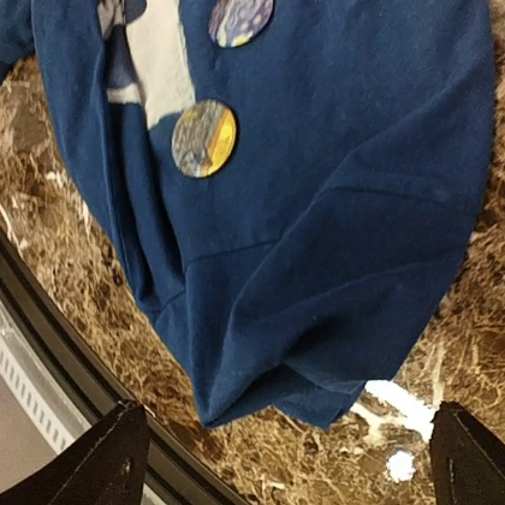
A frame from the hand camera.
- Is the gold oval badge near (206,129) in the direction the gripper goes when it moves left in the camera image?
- yes
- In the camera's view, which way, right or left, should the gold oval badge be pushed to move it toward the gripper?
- right
